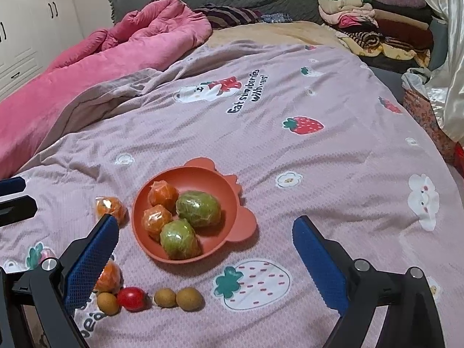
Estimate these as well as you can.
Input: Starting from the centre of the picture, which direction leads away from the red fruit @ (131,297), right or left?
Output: right
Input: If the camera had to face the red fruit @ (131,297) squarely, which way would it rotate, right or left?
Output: left
